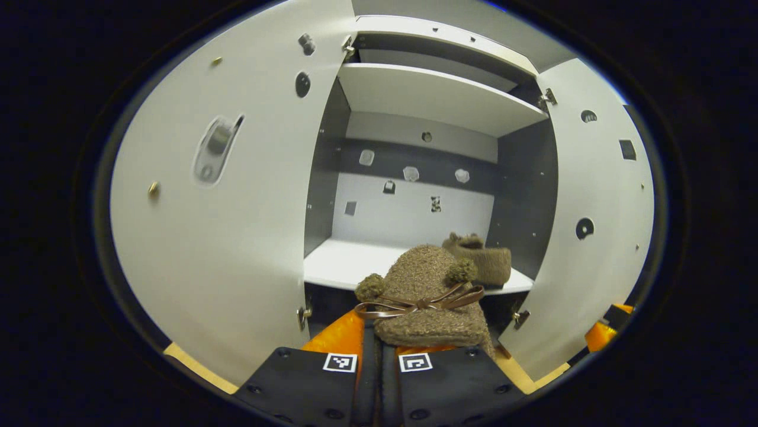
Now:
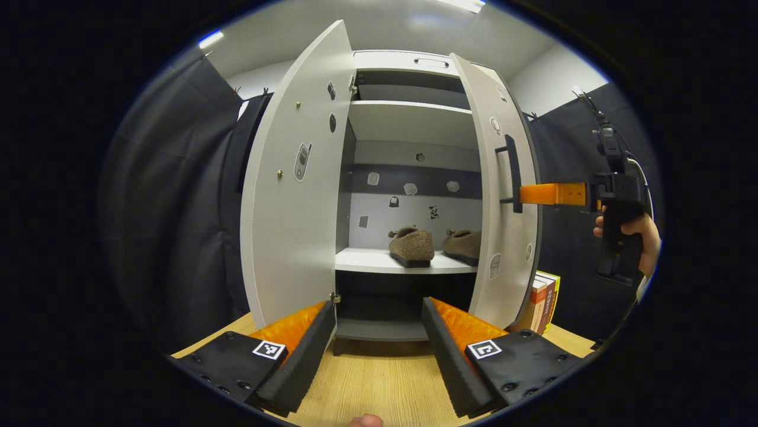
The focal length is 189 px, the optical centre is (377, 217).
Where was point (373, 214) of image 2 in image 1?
[363, 201]
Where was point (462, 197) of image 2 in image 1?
[471, 189]
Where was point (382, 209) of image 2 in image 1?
[374, 195]
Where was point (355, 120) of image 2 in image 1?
[349, 86]
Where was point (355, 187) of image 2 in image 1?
[343, 166]
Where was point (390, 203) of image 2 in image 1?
[384, 188]
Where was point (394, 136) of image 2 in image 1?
[397, 109]
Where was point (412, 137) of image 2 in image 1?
[420, 112]
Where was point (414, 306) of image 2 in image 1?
hidden
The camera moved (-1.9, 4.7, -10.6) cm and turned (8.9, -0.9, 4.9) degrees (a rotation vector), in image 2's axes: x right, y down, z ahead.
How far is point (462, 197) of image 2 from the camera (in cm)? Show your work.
Same point in image 1: (471, 189)
Lens distortion: too large to triangulate
Depth by eye ≈ 69.9 cm
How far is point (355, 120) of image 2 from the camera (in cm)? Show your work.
Same point in image 1: (349, 86)
Lens distortion: too large to triangulate
Depth by eye ≈ 51.7 cm
